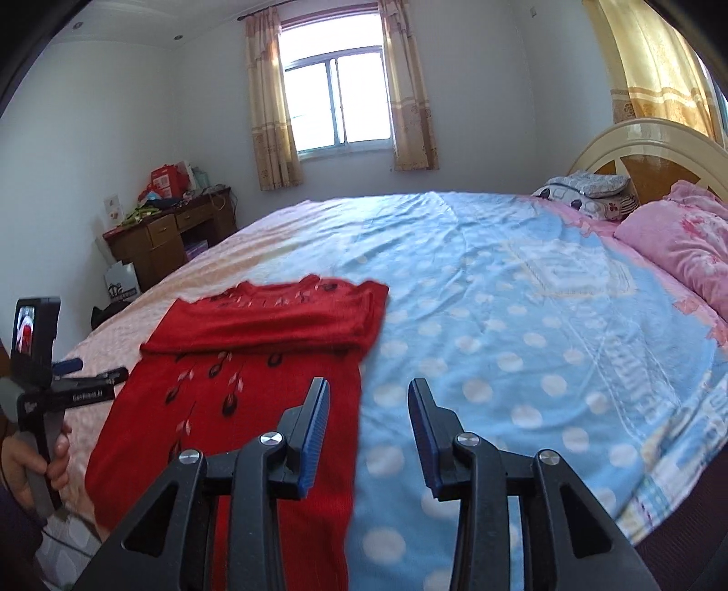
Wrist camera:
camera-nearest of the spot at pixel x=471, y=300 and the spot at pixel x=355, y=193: spot at pixel x=471, y=300
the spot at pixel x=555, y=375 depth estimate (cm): 25
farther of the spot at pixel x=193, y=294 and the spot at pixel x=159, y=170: spot at pixel x=159, y=170
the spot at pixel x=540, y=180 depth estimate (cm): 189
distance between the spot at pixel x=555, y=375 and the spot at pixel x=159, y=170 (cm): 279
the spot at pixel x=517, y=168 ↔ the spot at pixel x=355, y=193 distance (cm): 142
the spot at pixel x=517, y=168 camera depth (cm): 188
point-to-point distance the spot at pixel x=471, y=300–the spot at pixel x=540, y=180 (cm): 230
